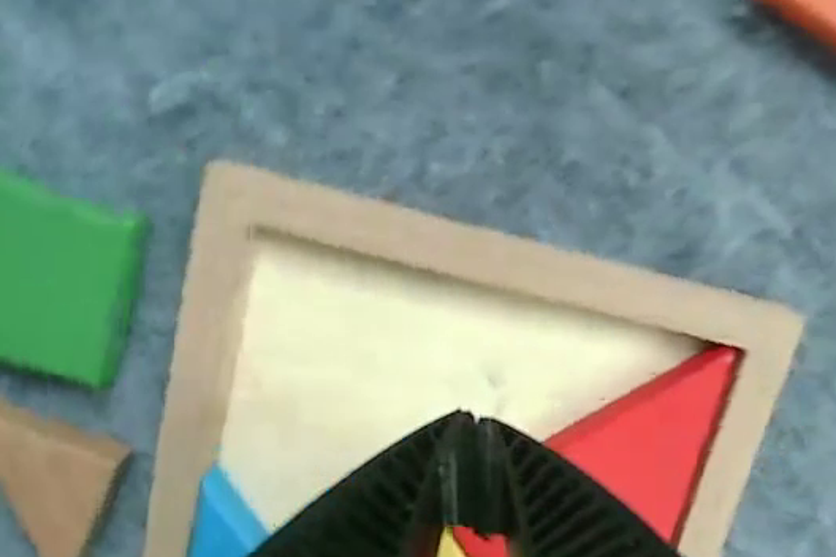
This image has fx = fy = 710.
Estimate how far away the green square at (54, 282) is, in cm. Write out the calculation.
Real size: about 3.6 cm
Edges: (34, 370), (74, 201)
Apparent size = sqrt((74 - 34)^2 + (370 - 201)^2) = 174 px
Depth = focal length * real size / apparent size = 710 * 3.6 / 174 = 14.7 cm
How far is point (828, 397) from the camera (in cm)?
15.6
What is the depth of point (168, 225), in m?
0.15
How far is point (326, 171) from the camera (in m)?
0.14
